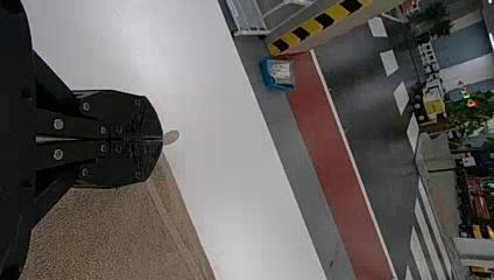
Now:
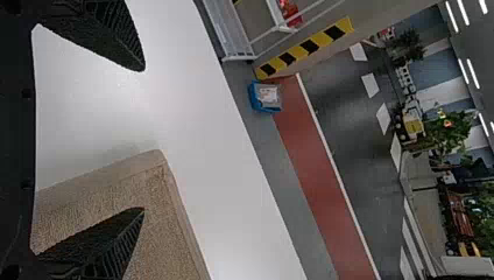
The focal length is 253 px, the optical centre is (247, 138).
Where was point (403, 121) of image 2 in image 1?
[423, 101]
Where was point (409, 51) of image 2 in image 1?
[434, 26]
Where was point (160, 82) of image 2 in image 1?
[169, 44]
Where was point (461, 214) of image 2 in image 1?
[479, 197]
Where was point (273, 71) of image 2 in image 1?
[286, 47]
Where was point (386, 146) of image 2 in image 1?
[402, 127]
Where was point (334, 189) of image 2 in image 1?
[346, 168]
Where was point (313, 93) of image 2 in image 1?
[328, 71]
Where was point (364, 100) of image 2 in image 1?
[381, 79]
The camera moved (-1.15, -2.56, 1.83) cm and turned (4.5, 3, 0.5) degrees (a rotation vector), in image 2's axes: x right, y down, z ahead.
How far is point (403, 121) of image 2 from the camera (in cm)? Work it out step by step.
In image 1: (423, 101)
Lens distortion: small
Corrected for the turn = (423, 101) rotated by (-4.5, -3, -0.5) degrees = (402, 121)
Shift in x = 402 - 403 = -1 px, too small to triangulate
Estimated depth ≈ 750.5 cm
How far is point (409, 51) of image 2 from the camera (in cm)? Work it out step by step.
In image 1: (434, 26)
Lens distortion: small
Corrected for the turn = (434, 26) rotated by (-4.5, -3, -0.5) degrees = (408, 51)
Shift in x = 408 - 409 = -1 px, too small to triangulate
Estimated depth ≈ 1209.5 cm
